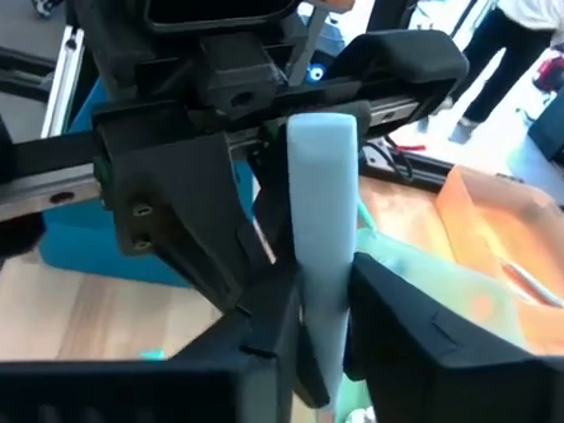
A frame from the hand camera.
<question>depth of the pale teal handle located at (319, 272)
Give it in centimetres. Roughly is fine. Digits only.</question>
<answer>10</answer>
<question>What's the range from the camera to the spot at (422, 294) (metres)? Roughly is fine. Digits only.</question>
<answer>0.08</answer>
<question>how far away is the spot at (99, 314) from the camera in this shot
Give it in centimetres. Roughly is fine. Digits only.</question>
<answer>34</answer>
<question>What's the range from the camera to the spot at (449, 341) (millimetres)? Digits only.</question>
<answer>62</answer>
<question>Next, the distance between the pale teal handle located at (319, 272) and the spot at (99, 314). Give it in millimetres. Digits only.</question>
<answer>300</answer>
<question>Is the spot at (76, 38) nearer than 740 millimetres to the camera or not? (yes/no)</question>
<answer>yes</answer>
